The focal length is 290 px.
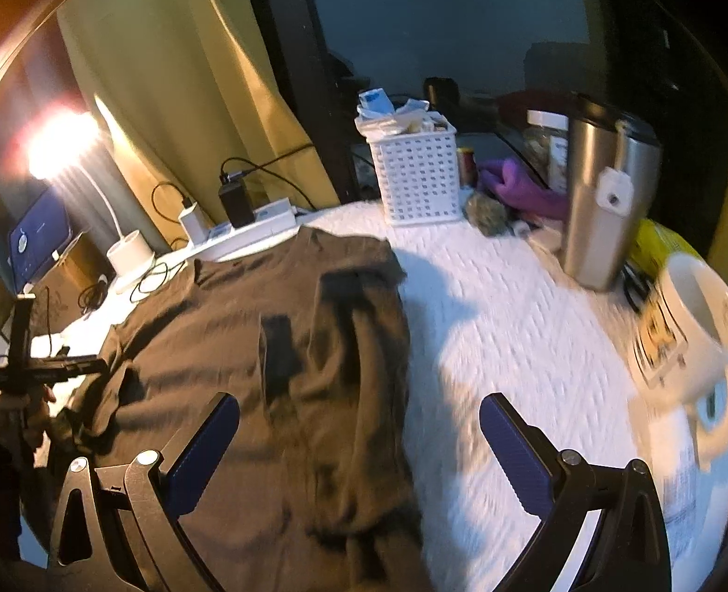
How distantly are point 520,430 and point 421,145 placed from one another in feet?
0.924

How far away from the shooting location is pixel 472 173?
37.8cm

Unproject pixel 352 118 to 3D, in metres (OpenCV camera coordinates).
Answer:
(-0.016, -0.266, 0.369)

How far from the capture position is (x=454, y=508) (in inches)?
4.74

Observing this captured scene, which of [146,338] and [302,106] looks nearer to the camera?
[146,338]

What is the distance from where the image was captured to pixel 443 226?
0.324 metres

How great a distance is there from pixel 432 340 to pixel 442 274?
0.258ft

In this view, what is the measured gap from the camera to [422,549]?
0.348 feet

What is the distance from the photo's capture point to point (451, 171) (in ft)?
0.941

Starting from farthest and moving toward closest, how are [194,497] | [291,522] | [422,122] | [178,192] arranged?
1. [178,192]
2. [422,122]
3. [291,522]
4. [194,497]

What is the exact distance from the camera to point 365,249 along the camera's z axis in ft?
0.965

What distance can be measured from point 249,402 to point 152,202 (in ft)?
1.378

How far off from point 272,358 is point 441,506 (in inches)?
6.21

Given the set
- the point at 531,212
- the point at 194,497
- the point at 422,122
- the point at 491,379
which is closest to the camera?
the point at 194,497

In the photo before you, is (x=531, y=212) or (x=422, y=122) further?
(x=531, y=212)

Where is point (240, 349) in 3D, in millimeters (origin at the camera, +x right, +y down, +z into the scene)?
(-112, 48, 238)

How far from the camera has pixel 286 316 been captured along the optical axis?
246 millimetres

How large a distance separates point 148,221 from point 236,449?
479mm

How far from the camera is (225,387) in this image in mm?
210

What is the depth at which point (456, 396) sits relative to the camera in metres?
0.173

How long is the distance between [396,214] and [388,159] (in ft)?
0.232

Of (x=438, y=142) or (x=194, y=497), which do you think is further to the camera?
(x=438, y=142)

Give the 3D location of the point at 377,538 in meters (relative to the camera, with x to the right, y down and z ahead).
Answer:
(0.007, 0.119, 0.103)
